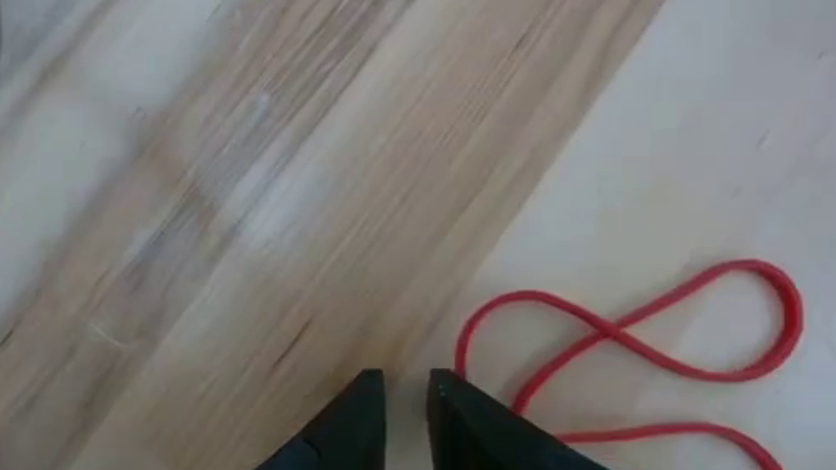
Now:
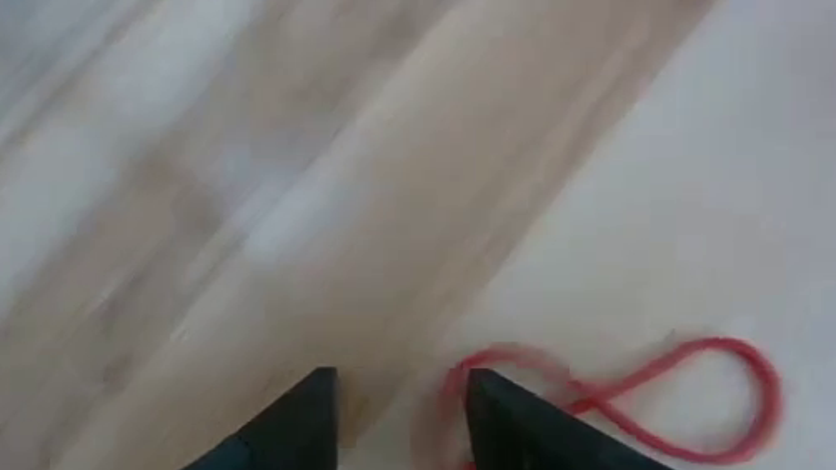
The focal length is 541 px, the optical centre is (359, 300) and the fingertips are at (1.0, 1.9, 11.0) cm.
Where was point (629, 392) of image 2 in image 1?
[651, 319]
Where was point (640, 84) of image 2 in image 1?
[640, 25]
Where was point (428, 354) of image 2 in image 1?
[447, 307]
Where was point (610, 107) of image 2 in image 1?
[616, 47]
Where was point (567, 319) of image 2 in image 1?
[584, 256]
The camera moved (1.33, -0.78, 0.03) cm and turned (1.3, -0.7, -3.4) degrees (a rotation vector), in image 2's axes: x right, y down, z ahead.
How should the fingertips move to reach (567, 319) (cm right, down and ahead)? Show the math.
Same point in image 1: (584, 256)
Lens distortion: small
Corrected for the turn = (584, 256) rotated by (-1.3, 0.7, 3.4) degrees = (593, 282)
Disparity in y = 282 - 319 = -37 px
Pixels from centre = 282 - 300 = -18 px
Depth = (focal length × move down - pixels from centre × move ahead) / disparity = (541 × (-0.78) - (-18) × 0.03) / (-37) = (-421.98 - (-0.54)) / (-37) = -421.44 / (-37) = 11.4 cm
Right of the camera = (x - centre x) × depth / focal length = (567 - 359) × 11.4 / 541 = 4.4 cm
Down from the camera = (y - centre y) × depth / focal length = (319 - 300) × 11.4 / 541 = 0.4 cm
From the fingertips = (right, down, depth) - fingertips = (4.4, 0.4, 11.4) - (1.0, 1.9, 11.0) = (3.4, -1.5, 0.4) cm
Would the fingertips close on that exact spot? maybe
